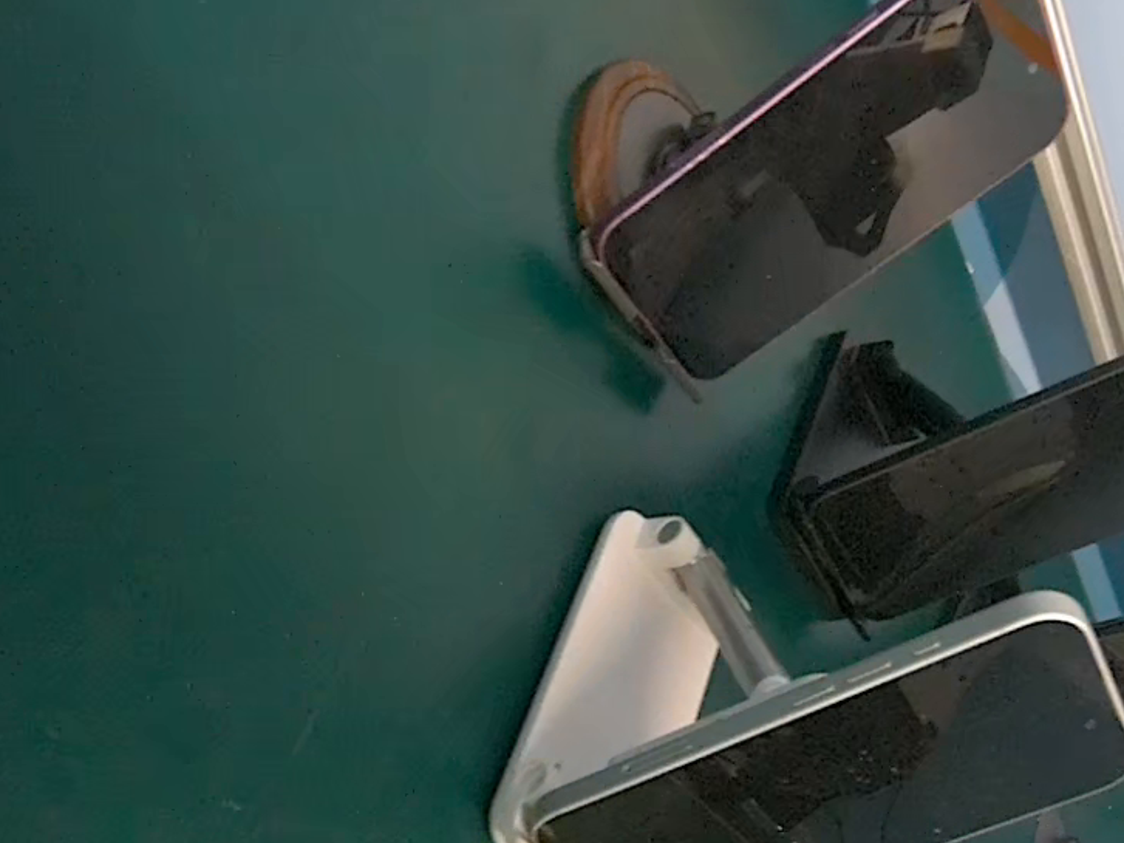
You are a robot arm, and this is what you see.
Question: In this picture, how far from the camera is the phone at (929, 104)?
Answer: 29.7 cm

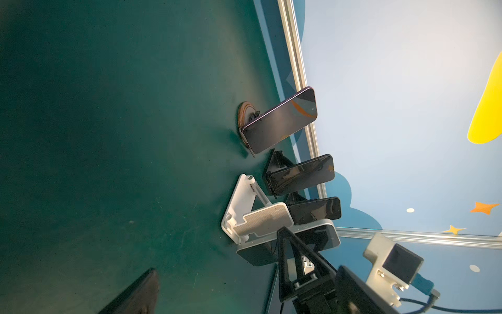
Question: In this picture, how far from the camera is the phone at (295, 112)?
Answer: 31.6 cm

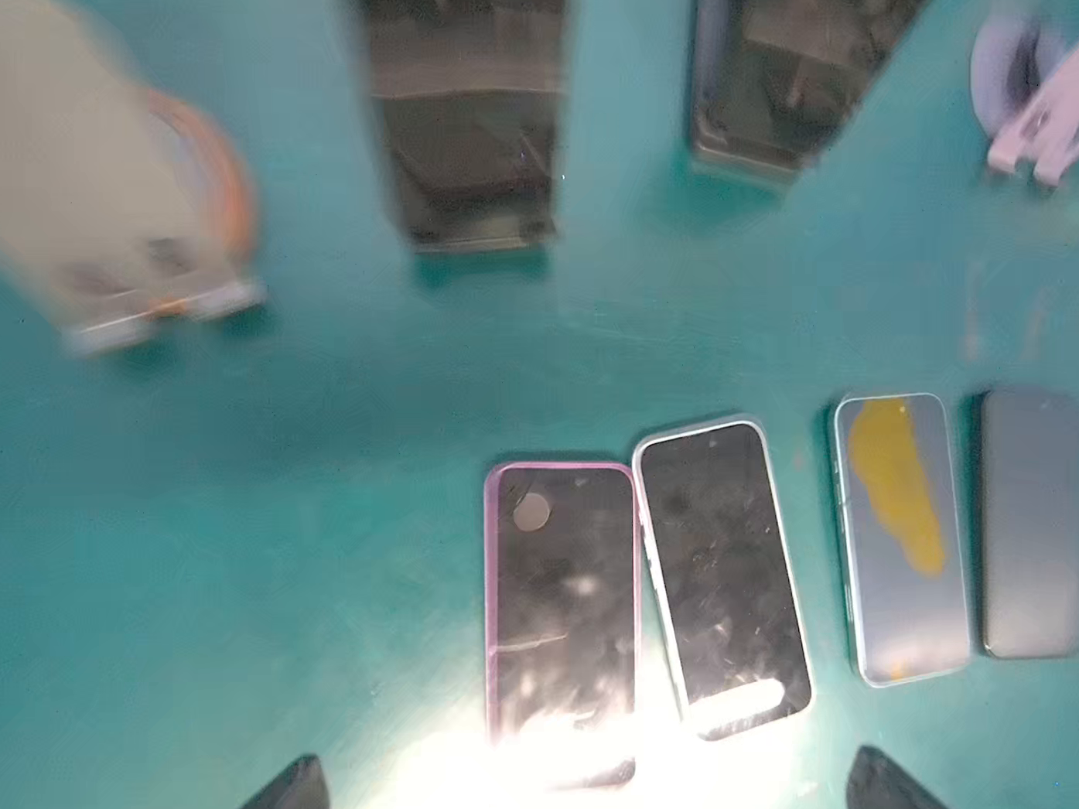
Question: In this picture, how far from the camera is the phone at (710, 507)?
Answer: 25.9 cm

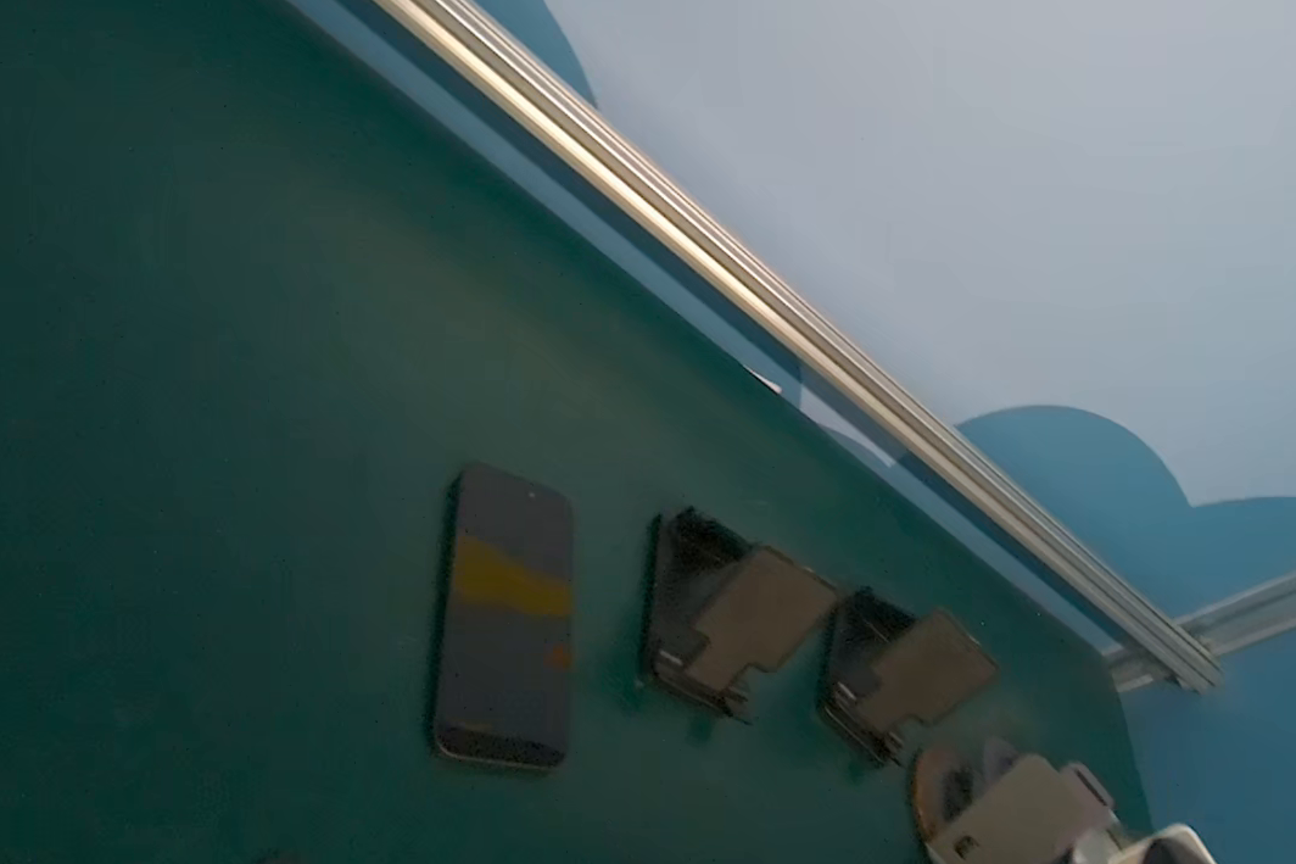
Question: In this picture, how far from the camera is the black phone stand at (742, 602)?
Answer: 44.4 cm

